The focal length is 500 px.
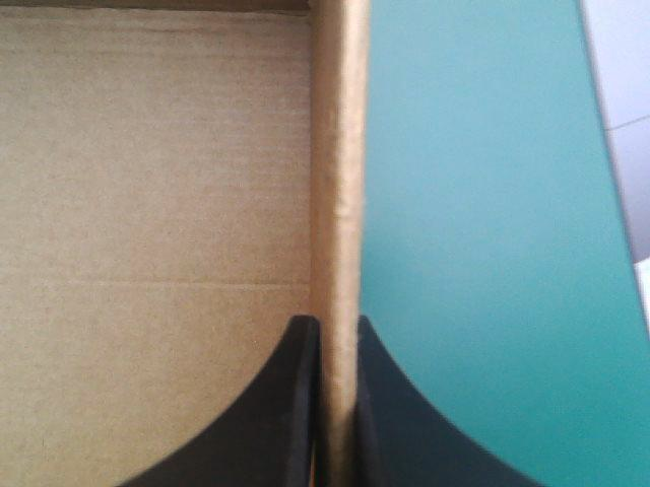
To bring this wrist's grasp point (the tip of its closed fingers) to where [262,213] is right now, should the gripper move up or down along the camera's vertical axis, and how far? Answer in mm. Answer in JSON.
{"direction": "up", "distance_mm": 34}

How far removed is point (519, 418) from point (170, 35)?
20.9 centimetres

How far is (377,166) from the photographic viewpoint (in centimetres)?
20.9

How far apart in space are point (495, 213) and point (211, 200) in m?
0.119

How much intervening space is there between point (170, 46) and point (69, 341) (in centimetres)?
10.8

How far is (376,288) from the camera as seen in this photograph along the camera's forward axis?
211mm

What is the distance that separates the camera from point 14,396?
0.587ft

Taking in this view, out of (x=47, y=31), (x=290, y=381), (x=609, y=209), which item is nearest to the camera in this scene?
(x=290, y=381)

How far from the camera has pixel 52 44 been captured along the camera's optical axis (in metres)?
0.171

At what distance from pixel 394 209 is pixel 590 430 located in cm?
13.2

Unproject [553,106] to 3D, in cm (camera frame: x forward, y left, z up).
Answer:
(21.4, -9.7, 4.8)

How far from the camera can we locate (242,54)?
0.566 ft

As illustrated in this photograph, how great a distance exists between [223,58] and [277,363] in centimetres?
11.6

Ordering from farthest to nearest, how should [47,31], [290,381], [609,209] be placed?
[609,209] → [47,31] → [290,381]

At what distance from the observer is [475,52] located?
210 mm

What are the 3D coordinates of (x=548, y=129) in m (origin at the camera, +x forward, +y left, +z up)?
(0.214, -0.095, 0.038)

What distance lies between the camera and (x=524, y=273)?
0.711 ft

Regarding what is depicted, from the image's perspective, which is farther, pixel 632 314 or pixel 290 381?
pixel 632 314

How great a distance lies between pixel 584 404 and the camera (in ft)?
0.729

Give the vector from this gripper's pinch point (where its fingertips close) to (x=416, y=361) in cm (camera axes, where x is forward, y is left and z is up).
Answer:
(9.3, -3.8, -2.8)

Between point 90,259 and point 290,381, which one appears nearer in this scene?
point 290,381

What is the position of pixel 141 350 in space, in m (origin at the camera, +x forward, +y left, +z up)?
(0.177, 0.064, -0.046)

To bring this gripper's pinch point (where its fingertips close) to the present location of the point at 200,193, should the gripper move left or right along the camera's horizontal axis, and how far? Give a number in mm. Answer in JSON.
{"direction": "left", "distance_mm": 44}

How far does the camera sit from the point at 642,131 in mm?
256

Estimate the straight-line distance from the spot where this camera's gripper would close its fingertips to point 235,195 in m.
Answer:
0.075

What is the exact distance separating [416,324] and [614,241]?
3.68 inches

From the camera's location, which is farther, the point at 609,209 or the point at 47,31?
the point at 609,209
